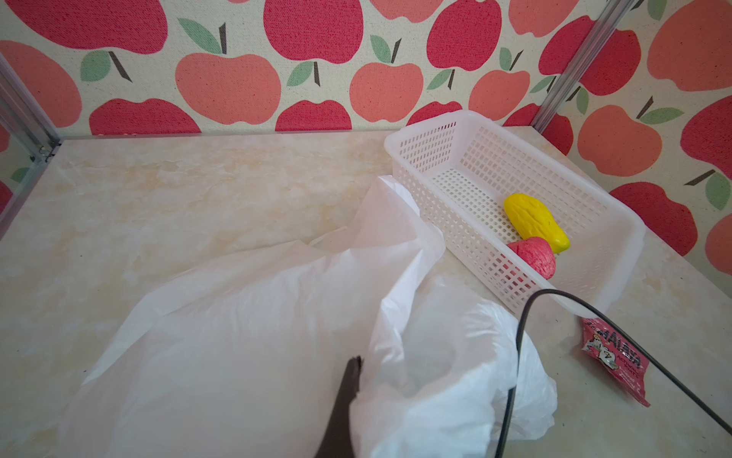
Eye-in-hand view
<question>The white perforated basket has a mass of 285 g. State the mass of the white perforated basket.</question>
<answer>The white perforated basket has a mass of 285 g.</answer>
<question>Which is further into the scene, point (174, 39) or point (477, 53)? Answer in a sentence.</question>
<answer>Comparing point (174, 39) with point (477, 53), the object at greater depth is point (477, 53).</answer>
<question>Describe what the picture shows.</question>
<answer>A translucent white plastic bag lies on a beige, marbled surface beside a white basket holding a yellow and a pinkish-red object, with a small red packet and a black cable at the right and apple-patterned walls behind.</answer>
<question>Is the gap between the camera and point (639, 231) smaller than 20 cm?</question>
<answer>Nope</answer>
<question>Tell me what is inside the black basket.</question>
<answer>The basket is white, not black, and it holds a yellow object and a pinkish-red one.</answer>
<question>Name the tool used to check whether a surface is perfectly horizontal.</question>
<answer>A spirit level</answer>
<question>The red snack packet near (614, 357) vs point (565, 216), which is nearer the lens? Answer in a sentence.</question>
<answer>Comparing how far the red snack packet near (614, 357) and point (565, 216) are from the camera, the nearer is the red snack packet near (614, 357).</answer>
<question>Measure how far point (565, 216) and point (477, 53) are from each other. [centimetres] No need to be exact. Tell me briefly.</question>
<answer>Straight-line distance, point (565, 216) to point (477, 53): 41 cm.</answer>
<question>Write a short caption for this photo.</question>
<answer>A crumpled plastic bag and a perforated basket rest on a pale surface in front of fruit-patterned walls.</answer>
